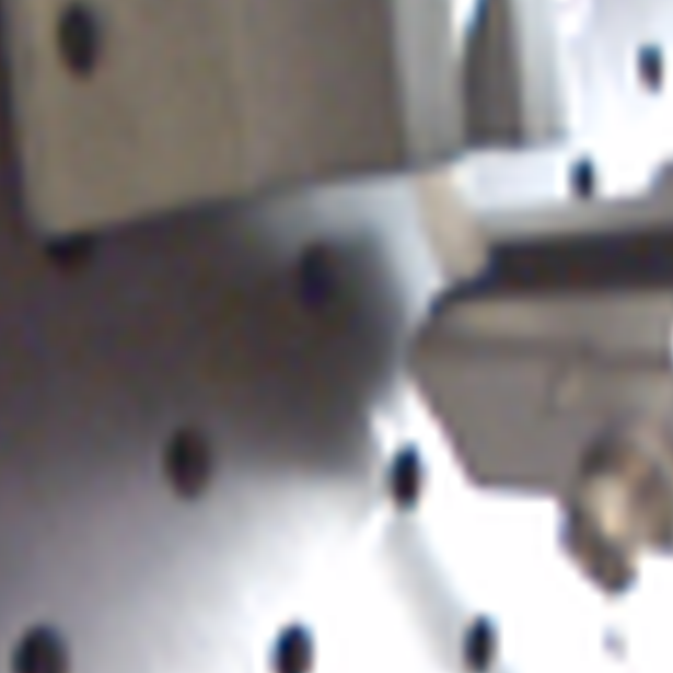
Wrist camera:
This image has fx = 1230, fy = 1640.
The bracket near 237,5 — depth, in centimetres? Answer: approx. 13.4cm
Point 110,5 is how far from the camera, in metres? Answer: approx. 0.125m
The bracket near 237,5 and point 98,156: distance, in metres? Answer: approx. 0.022m
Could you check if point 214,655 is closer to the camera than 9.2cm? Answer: no
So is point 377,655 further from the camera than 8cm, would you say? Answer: yes
